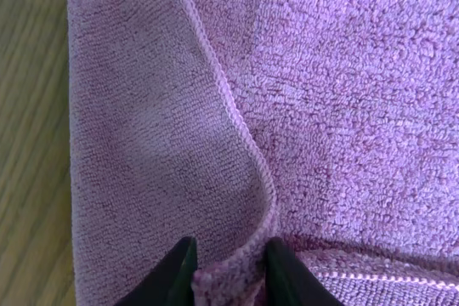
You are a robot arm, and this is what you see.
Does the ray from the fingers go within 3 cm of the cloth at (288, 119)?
No
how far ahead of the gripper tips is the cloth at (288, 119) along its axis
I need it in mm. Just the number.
35
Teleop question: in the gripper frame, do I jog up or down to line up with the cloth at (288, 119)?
up
